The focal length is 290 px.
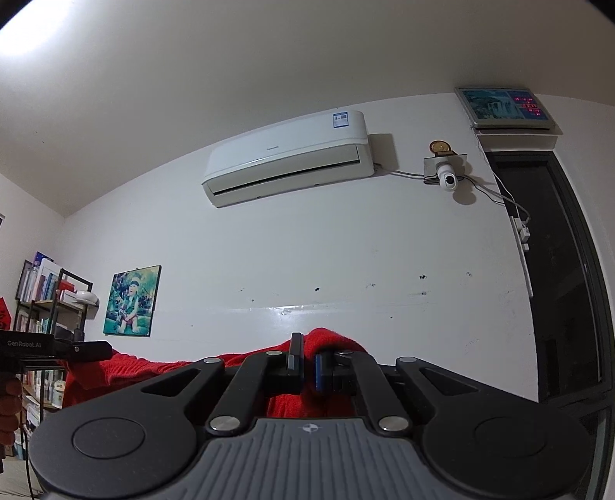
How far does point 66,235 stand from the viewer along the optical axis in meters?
2.209

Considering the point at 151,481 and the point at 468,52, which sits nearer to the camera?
the point at 151,481

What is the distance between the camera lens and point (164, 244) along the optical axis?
1.517m

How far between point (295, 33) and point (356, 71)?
0.384 meters

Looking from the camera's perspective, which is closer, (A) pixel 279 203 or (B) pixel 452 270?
(B) pixel 452 270

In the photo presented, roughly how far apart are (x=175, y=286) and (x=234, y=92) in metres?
1.123

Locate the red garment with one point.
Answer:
(171, 367)

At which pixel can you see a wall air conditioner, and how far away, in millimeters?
(289,161), 1240 millimeters

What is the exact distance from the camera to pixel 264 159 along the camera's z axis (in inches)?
49.36

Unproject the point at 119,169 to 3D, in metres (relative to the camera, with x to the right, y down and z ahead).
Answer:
(-1.514, -0.670, 1.906)

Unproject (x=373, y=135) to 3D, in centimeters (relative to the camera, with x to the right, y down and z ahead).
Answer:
(33.5, -59.6, 137.6)

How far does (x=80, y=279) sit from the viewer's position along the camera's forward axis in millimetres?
1650

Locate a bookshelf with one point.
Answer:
[48, 304]

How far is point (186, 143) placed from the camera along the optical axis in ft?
5.747

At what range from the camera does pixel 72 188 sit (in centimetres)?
202.1

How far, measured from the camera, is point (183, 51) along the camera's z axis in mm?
1184

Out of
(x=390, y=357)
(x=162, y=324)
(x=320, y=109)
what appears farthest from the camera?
(x=320, y=109)

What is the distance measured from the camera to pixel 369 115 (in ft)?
4.759

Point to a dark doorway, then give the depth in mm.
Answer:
(555, 276), 884 mm

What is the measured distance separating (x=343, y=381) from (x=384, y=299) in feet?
3.196

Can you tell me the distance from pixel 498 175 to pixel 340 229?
0.796m
